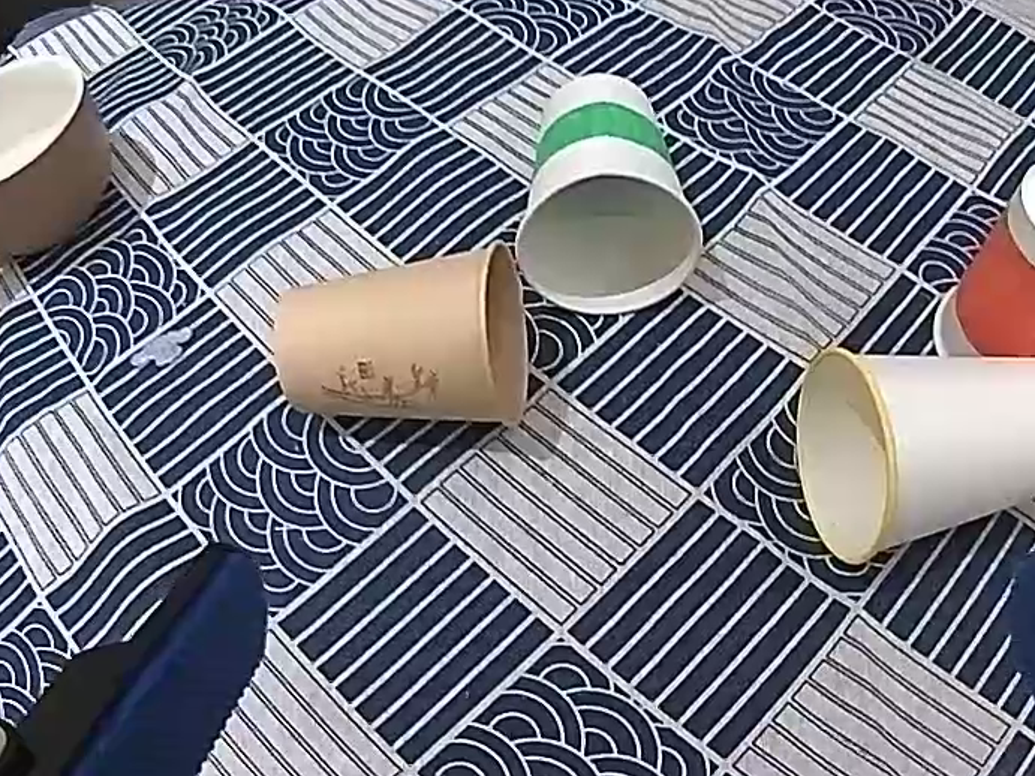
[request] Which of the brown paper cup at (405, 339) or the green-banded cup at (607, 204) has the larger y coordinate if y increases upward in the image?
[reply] the green-banded cup
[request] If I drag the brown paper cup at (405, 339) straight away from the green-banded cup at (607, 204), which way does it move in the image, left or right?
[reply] left
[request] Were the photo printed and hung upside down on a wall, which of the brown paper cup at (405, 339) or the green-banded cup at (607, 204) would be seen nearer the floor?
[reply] the green-banded cup
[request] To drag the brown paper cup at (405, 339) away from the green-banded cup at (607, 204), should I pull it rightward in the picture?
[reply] no
